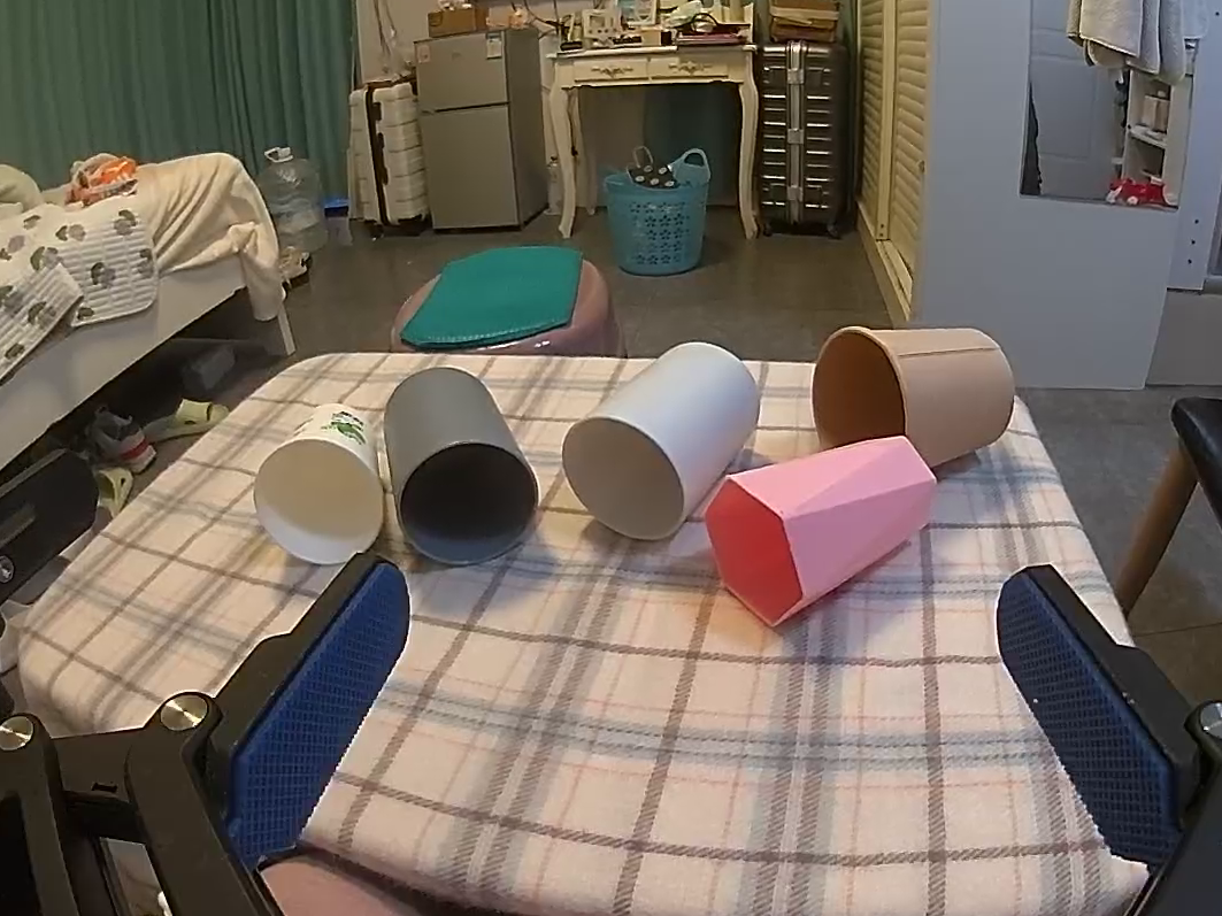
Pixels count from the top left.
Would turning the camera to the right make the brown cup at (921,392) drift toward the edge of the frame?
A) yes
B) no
B

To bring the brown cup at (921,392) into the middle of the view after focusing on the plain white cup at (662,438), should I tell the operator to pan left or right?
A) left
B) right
B

